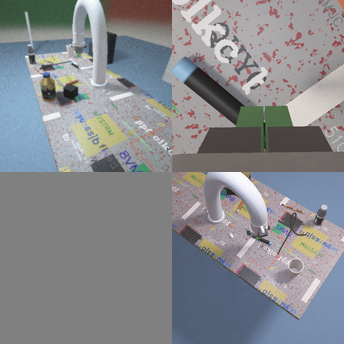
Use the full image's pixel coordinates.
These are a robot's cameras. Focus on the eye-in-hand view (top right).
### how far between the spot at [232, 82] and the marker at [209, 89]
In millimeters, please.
24

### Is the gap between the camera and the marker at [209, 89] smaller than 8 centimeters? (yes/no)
no

